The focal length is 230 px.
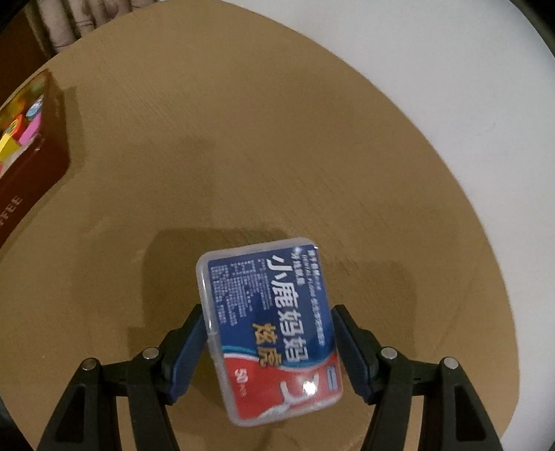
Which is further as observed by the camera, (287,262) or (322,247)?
(322,247)

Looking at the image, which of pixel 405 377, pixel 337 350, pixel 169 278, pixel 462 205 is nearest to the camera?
pixel 405 377

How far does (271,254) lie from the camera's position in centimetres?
10.6

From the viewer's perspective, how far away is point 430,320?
17.4cm

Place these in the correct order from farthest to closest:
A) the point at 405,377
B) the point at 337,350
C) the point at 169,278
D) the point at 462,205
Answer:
the point at 462,205, the point at 169,278, the point at 337,350, the point at 405,377

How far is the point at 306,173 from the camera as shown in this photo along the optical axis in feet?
0.512

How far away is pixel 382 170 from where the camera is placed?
0.173m

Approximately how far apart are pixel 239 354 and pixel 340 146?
0.515 ft

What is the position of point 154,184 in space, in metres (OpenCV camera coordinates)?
(-0.080, -0.029, 0.132)

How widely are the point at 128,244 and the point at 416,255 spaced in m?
0.227

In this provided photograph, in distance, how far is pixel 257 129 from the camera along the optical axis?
0.152 m

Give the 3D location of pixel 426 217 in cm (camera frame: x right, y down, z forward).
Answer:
(14.0, -1.2, 18.1)

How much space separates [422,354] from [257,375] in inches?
7.54

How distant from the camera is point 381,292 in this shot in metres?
0.161

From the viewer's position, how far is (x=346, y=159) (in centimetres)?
16.5

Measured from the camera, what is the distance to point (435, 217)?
7.26 inches

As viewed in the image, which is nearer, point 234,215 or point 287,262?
point 287,262

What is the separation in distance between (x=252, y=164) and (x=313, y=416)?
8.16 inches

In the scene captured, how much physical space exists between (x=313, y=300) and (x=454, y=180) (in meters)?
0.229

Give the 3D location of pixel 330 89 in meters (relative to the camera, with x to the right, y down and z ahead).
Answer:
(0.046, -0.121, 0.170)

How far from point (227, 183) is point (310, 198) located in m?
0.056

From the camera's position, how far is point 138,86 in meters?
0.134

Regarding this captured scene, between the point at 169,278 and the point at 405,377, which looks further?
the point at 169,278
